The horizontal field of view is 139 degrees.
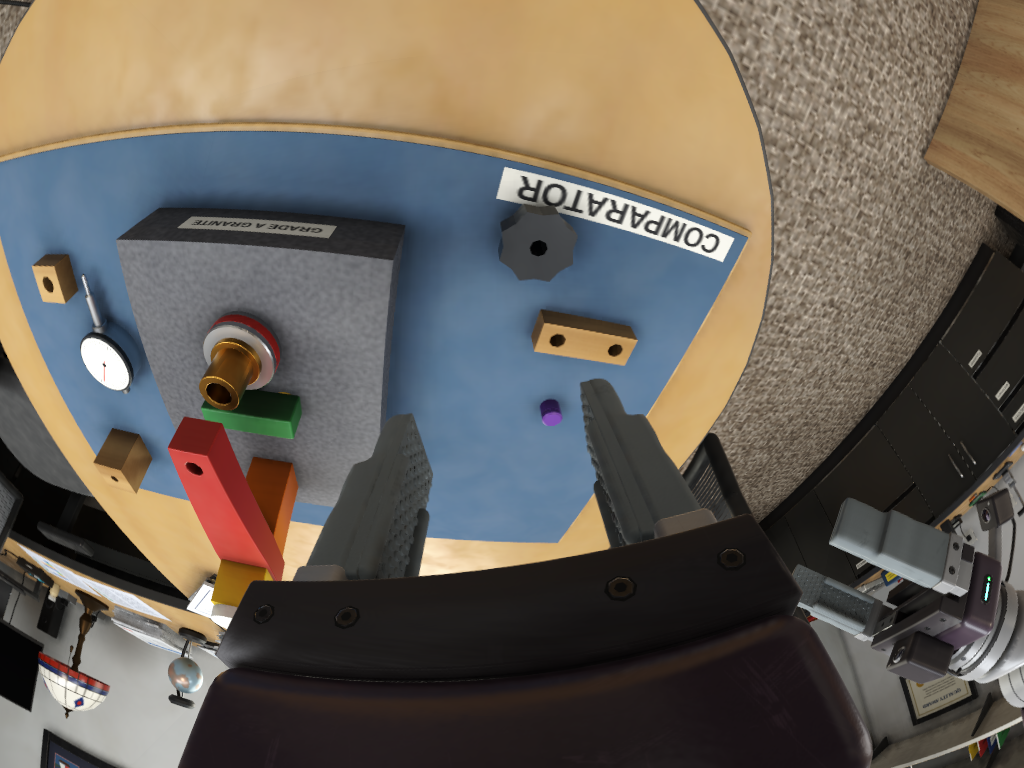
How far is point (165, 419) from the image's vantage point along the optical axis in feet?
0.955

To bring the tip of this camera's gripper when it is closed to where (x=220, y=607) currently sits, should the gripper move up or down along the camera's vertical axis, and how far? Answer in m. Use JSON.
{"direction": "down", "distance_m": 0.112}

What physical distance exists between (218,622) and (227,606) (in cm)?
2.3

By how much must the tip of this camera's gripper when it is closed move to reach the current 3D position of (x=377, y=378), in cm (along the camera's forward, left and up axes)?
(7.4, 7.1, 2.0)

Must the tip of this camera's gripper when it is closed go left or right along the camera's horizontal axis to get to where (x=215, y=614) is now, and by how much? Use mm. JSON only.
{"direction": "left", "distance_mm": 168}

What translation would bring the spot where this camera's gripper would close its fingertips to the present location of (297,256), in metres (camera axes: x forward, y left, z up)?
(0.020, 0.095, 0.076)

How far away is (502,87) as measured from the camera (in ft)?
0.576

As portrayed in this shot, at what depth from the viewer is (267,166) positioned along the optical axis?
0.178 metres

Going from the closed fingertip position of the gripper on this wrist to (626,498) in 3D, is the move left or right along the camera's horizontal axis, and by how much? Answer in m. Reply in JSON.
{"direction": "right", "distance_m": 0.028}

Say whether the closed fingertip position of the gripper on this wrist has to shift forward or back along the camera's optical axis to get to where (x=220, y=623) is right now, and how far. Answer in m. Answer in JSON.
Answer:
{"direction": "forward", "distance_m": 0.034}

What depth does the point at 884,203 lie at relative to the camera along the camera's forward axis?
919 mm

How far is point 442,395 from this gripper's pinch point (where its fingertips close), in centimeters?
15.6

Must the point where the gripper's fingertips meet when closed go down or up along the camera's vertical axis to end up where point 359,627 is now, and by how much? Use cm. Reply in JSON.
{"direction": "down", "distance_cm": 2.1}

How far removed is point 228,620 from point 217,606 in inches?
0.41

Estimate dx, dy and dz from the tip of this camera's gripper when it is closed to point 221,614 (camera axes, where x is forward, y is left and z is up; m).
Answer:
(0.025, 0.163, -0.115)

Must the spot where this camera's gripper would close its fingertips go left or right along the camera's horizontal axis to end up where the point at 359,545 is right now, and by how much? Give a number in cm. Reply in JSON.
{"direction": "left", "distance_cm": 3.1}

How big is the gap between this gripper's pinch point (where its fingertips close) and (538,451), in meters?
0.208

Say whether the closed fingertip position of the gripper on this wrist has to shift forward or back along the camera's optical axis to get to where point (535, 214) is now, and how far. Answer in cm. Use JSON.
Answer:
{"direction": "forward", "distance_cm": 4.3}

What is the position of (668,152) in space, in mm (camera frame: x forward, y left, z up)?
(203, -88, 130)
